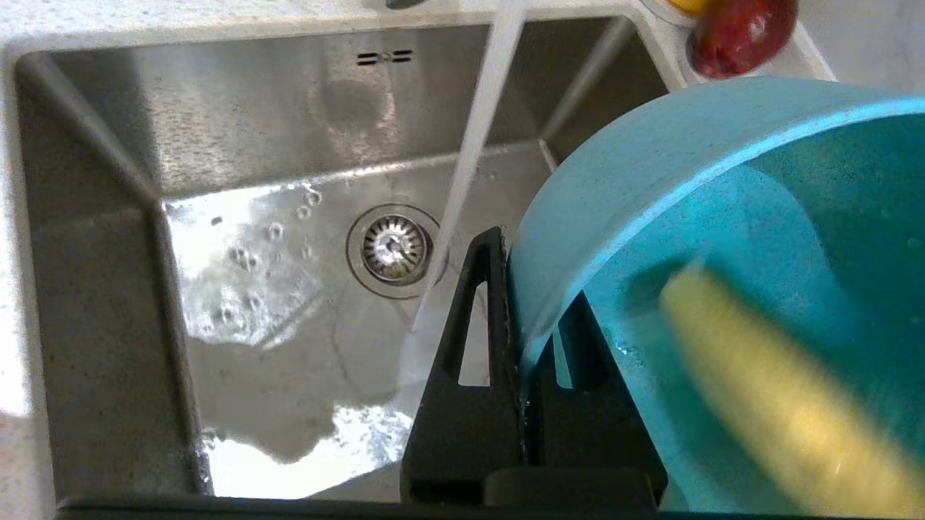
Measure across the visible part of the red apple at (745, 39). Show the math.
Physical size ≈ 7.7 cm
Edge pixels: (691, 39), (790, 39)
Size in the image = 790 − 691 = 99 px
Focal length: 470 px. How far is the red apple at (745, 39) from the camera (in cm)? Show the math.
Depth = focal length × physical size / size in the image = 470 × 7.7 / 99 = 36.6 cm
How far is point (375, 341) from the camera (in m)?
0.497
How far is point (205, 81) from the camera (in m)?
0.365
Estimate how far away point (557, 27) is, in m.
0.429
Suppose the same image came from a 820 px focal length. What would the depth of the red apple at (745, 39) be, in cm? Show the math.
Depth = focal length × physical size / size in the image = 820 × 7.7 / 99 = 63.8 cm
